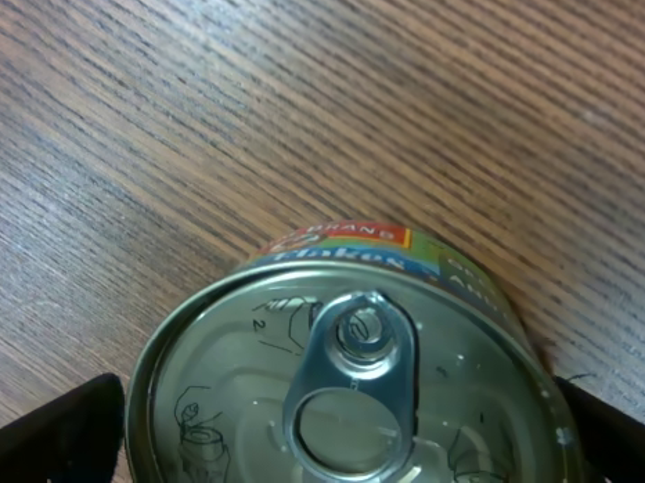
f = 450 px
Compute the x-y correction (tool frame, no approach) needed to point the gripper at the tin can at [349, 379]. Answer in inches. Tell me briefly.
Jog 0.1 inches right and 0.8 inches up.
